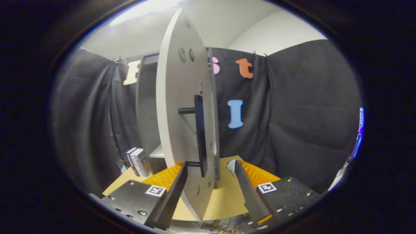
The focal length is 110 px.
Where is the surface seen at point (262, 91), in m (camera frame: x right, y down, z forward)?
(0.572, -0.379, 1.030)

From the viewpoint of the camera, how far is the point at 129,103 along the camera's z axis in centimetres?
79.0

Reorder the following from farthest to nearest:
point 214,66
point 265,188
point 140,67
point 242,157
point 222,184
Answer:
point 242,157 > point 214,66 > point 222,184 > point 140,67 > point 265,188

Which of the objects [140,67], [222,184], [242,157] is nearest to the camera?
[140,67]

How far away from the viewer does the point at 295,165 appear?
725 millimetres

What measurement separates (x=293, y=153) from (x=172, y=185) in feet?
3.744

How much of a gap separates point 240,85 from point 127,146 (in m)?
1.359

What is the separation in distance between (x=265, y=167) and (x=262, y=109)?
2.838 ft

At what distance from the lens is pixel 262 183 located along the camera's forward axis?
3.15 inches

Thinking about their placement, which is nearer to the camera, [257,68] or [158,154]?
[158,154]

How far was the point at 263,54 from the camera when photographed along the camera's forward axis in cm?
100.4

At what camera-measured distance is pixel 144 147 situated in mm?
439

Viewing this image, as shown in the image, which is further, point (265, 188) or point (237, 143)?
point (237, 143)

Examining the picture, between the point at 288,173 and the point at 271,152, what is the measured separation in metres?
0.384

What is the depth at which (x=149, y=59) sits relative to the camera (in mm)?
410

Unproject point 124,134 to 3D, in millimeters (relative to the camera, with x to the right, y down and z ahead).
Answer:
(-857, 155, 806)

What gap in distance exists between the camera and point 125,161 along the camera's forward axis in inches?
31.81

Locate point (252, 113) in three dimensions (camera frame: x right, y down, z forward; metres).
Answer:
(0.439, -0.088, 1.053)

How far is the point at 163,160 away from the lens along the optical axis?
646mm

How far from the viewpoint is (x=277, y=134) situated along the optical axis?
992 mm

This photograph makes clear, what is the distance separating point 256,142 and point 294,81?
34.30 inches

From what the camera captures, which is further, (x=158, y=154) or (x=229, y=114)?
(x=229, y=114)

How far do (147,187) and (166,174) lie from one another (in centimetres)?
4.1
